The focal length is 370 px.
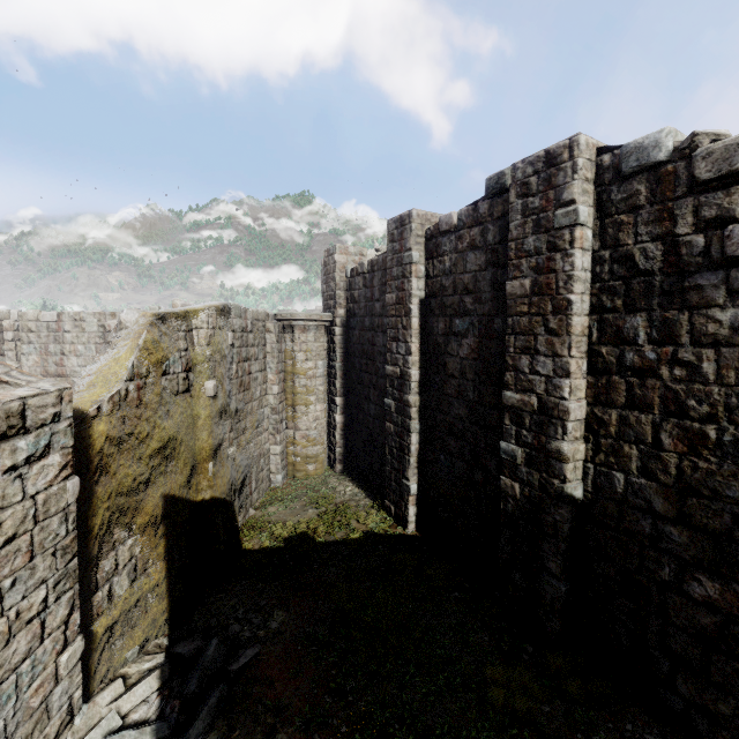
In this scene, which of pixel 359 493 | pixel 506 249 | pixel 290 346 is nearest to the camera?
pixel 506 249

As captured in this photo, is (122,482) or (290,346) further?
(290,346)

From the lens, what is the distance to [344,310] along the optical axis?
13883mm

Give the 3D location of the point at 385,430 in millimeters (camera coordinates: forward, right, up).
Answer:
(11617, 490, -1906)

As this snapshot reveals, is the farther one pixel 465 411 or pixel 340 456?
pixel 340 456

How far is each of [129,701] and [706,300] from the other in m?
9.36

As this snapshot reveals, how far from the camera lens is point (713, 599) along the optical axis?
4637mm

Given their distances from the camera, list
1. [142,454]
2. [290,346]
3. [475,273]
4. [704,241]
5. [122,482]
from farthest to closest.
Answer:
[290,346], [475,273], [142,454], [122,482], [704,241]

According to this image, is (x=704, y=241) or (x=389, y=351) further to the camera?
(x=389, y=351)

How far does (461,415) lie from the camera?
851 cm

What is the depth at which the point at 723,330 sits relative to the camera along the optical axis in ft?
14.6

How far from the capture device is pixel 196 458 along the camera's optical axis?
7.96 metres

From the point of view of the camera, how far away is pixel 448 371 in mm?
8828

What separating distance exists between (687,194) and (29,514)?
8.61 metres

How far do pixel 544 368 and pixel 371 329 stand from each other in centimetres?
679

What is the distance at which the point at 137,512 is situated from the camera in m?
6.06

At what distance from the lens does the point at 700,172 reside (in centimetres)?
455

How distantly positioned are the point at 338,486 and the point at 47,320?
39.8 feet

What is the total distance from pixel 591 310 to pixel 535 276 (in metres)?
1.03

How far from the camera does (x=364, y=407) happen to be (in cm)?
1284

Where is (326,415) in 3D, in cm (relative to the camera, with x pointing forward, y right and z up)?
(1459, -171, -180)

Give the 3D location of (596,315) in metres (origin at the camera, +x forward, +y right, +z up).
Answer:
(5.75, 3.53, 0.83)

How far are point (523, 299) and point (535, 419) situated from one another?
2083mm
